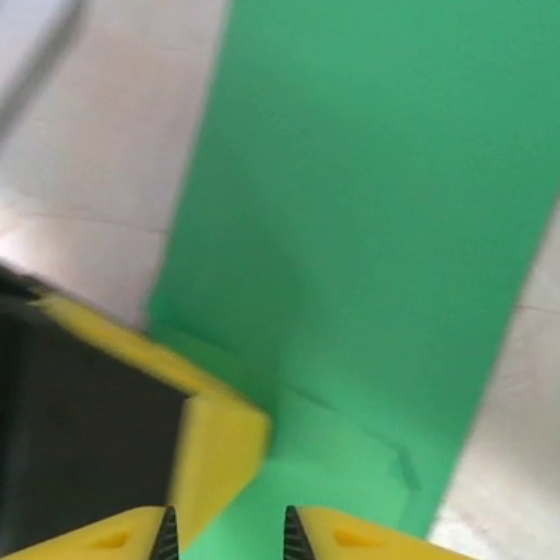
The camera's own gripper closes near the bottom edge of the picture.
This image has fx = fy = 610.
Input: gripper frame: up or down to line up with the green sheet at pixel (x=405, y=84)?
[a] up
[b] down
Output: [a]
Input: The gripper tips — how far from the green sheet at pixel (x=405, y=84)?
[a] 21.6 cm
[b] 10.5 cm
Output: [b]
